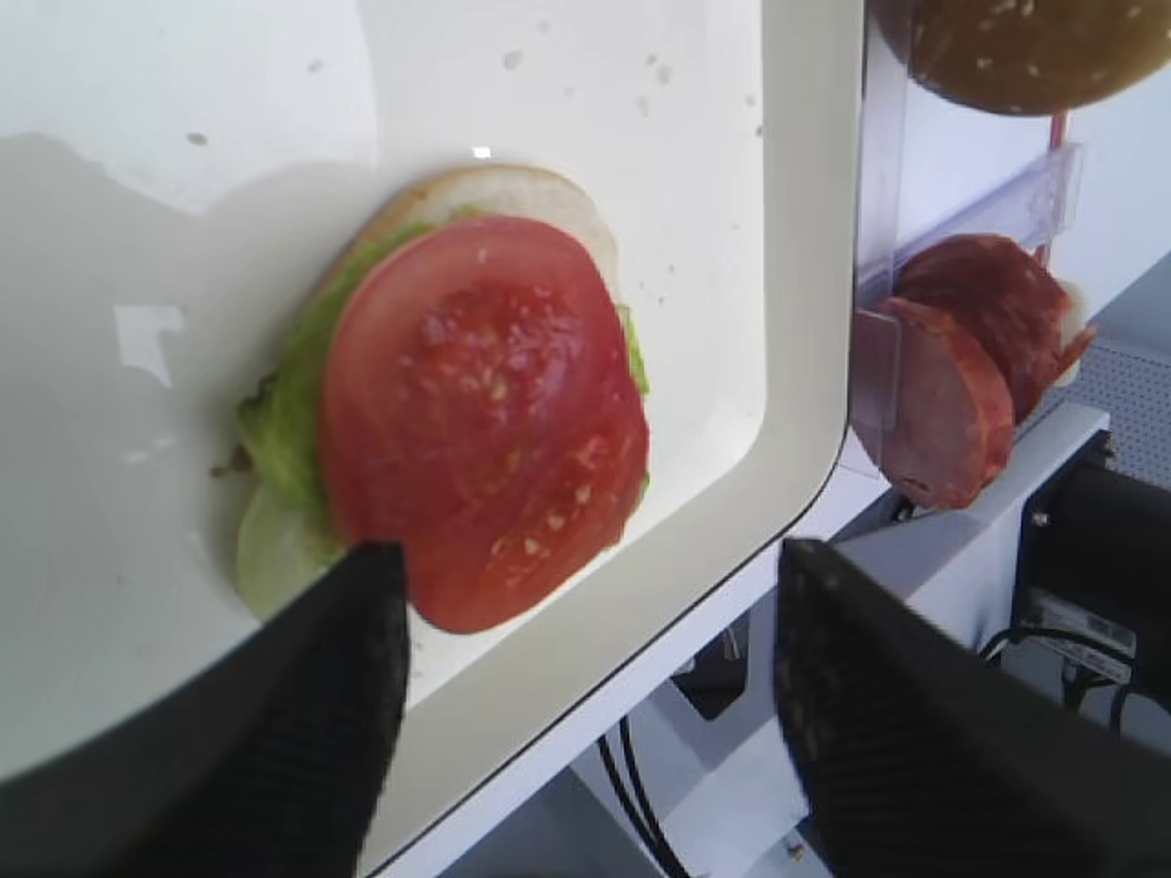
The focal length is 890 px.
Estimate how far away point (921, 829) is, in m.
0.077
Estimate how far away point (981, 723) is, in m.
0.073
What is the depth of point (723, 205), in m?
0.239
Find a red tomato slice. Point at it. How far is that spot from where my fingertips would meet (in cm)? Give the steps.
Where the fingertips would meet: pixel (595, 602), depth ≈ 12.1 cm
Red tomato slice: pixel (485, 439), depth ≈ 15.2 cm
Forward = object depth - fingertip depth = 15.2 - 12.1 = 3.1 cm
Right of the fingertips ≈ -1.8 cm
Down from the fingertips ≈ -2.1 cm
Total distance = sqrt(forward^2 + right^2 + down^2) = sqrt(3.1^2 + (-1.8)^2 + (-2.1)^2) = 4.2 cm
